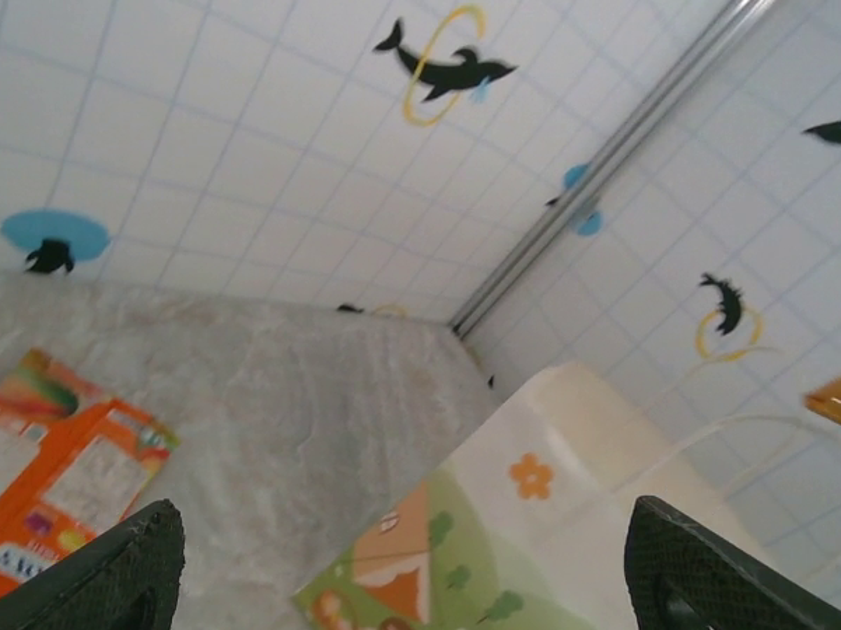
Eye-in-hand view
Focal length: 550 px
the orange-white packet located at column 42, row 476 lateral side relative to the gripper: Left
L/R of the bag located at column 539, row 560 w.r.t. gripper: Right
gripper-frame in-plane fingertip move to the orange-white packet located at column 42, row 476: 238 mm to the left / 175 mm down
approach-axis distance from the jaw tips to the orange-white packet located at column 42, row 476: 208 mm
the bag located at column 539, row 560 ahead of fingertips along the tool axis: 135 mm
